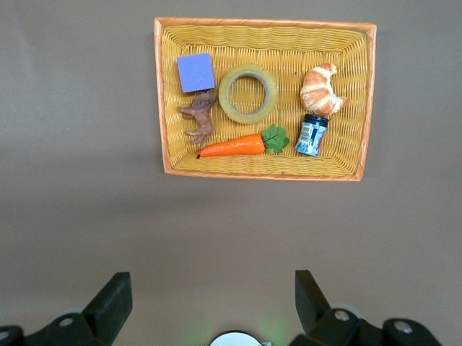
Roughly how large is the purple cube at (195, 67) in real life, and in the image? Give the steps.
True size ≈ 6.0 cm
Edge pixels: (193, 55), (199, 90)
Size in pixels = √((199 − 193)² + (90 − 55)²) = 36 px
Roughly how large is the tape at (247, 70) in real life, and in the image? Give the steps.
True size ≈ 11.3 cm
Edge pixels: (248, 63), (248, 123)
Size in pixels = 123 − 63 = 60 px
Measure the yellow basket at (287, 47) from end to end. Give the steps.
True size ≈ 39.6 cm
Edge pixels: (158, 96), (372, 102)
Size in pixels = √((372 − 158)² + (102 − 96)²) = 214 px
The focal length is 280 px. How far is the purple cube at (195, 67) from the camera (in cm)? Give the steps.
Distance = focal length × true size / size in pixels = 280 × 6.0 / 36 = 46.7 cm
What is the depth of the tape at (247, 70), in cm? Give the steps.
Distance = focal length × true size / size in pixels = 280 × 11.3 / 60 = 52.7 cm
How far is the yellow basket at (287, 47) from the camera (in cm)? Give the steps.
Distance = focal length × true size / size in pixels = 280 × 39.6 / 214 = 51.8 cm
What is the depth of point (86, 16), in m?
0.543
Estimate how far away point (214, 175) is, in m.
0.549
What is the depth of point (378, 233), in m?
0.636
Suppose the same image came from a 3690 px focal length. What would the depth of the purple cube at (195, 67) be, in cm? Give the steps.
Distance = focal length × true size / size in pixels = 3690 × 6.0 / 36 = 615.0 cm
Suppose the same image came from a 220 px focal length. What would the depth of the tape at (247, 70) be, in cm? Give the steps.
Distance = focal length × true size / size in pixels = 220 × 11.3 / 60 = 41.4 cm
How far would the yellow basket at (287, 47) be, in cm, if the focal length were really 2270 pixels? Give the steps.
Distance = focal length × true size / size in pixels = 2270 × 39.6 / 214 = 420.1 cm
